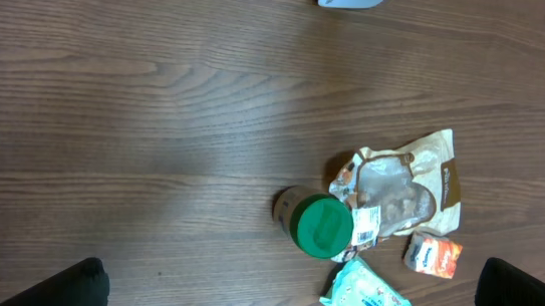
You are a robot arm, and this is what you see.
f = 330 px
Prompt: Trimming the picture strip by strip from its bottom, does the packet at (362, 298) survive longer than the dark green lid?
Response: no

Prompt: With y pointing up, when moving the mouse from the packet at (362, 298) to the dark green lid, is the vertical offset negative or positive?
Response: positive

